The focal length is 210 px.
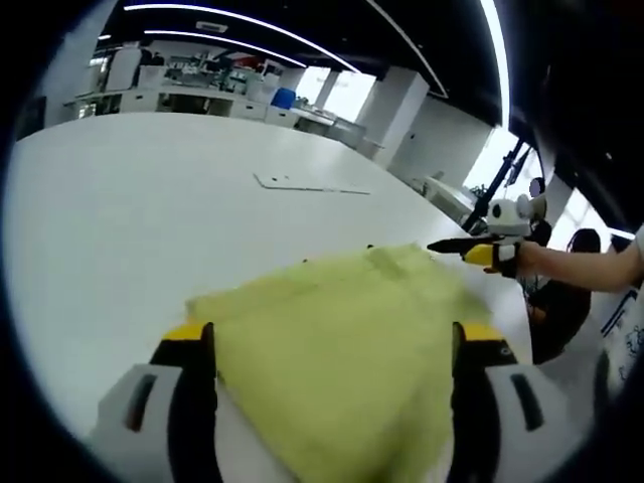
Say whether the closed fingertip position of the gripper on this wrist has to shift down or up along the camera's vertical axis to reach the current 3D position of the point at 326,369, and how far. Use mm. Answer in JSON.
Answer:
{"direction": "down", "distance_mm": 45}

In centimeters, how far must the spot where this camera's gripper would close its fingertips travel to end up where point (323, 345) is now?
4.0

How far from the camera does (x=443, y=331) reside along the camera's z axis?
21.0 centimetres

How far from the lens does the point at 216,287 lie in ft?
0.502

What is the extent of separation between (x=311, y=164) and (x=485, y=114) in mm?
5312

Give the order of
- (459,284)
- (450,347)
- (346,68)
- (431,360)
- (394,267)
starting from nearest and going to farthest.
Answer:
(431,360) < (450,347) < (394,267) < (459,284) < (346,68)

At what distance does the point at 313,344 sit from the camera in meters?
0.144

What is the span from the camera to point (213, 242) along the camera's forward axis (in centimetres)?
19.0

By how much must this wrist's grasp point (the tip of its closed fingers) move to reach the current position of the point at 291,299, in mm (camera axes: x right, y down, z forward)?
(-31, 3, 47)

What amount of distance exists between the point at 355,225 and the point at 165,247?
274 millimetres

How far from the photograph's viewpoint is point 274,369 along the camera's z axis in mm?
116

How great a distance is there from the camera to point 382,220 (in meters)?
0.413

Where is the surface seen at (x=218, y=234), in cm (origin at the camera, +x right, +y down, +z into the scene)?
(-11.7, -0.1, 20.0)

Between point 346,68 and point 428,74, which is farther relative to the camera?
point 346,68

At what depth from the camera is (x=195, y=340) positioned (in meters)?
0.075

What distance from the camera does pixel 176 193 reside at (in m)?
0.217

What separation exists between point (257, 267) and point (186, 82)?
4.065 metres

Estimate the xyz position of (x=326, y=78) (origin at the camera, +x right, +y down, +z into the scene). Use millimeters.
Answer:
(-148, -5066, 5510)

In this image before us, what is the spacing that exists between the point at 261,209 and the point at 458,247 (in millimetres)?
335

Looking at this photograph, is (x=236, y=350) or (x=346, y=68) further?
(x=346, y=68)

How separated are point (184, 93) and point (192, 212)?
217.6 centimetres

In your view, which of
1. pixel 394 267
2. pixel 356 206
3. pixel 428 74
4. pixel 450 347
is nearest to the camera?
pixel 450 347

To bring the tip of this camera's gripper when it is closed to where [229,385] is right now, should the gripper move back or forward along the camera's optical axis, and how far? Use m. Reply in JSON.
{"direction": "back", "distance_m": 0.029}

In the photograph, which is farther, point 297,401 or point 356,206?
point 356,206

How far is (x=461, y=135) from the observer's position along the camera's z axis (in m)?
3.848

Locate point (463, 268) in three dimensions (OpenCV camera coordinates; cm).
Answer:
(29.9, 7.4, 40.9)

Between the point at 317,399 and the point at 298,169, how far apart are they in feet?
1.427
